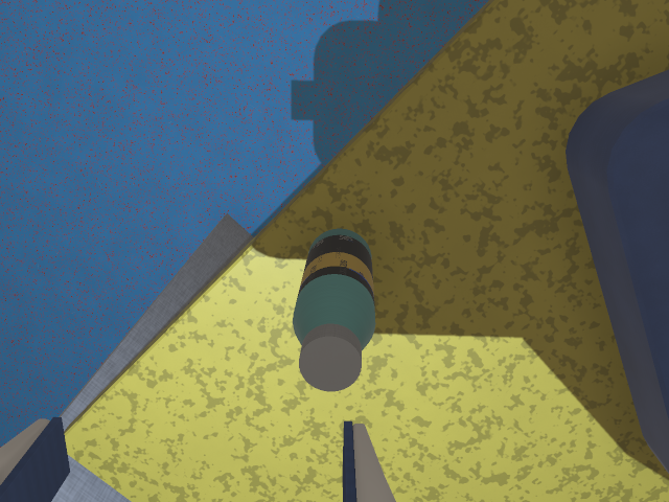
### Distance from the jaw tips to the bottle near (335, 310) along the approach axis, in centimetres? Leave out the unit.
16.9

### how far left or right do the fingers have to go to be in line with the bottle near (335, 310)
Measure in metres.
right 0.026

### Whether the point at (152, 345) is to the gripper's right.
no

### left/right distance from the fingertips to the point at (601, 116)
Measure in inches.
right 7.3

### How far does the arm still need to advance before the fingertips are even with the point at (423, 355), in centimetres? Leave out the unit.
28.7

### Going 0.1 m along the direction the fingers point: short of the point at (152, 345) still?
yes

